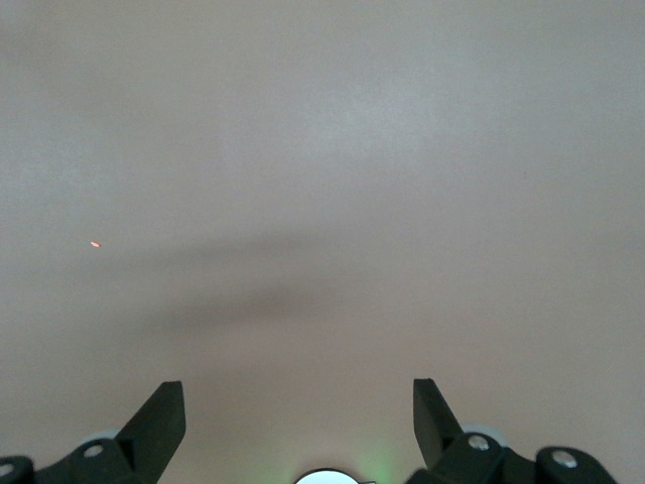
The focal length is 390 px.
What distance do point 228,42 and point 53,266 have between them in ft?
1.51

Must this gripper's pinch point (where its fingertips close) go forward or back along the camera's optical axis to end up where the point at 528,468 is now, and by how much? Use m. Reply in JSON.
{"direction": "back", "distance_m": 0.064}

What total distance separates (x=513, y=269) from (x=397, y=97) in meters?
0.34

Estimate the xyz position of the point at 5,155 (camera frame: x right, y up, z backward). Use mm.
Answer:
(-503, 138, -608)

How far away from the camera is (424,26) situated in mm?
576

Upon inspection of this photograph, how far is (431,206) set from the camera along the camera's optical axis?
24.74 inches

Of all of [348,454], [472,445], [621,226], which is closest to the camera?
[472,445]

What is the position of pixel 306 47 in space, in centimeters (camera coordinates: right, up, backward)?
(-2.7, 29.3, -58.1)

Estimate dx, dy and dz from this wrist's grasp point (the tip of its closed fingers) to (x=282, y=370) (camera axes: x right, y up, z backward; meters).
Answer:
(-0.063, -0.162, -0.518)

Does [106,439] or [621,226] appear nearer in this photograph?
[106,439]

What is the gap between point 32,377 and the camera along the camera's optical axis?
681mm

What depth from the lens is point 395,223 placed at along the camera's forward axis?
0.63 meters

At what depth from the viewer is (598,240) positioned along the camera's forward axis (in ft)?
2.10

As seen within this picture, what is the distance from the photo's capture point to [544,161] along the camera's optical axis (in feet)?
2.02

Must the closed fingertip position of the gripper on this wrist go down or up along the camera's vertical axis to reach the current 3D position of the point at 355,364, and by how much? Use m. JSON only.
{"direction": "down", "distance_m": 0.151}

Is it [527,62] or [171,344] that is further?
[171,344]

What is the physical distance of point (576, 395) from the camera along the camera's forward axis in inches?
27.35

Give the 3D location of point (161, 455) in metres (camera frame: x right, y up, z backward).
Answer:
(-0.056, -0.073, -0.133)

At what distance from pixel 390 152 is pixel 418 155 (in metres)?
0.04

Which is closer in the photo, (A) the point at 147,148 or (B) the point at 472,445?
(B) the point at 472,445

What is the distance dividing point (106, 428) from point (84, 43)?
0.65 meters

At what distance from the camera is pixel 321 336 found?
670 mm

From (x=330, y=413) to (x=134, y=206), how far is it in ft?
1.60

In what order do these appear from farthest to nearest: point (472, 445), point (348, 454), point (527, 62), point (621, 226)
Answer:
1. point (348, 454)
2. point (621, 226)
3. point (527, 62)
4. point (472, 445)

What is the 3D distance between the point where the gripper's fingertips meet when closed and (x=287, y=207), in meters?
0.48

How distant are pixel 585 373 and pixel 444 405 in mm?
718

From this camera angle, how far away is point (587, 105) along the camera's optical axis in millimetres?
599
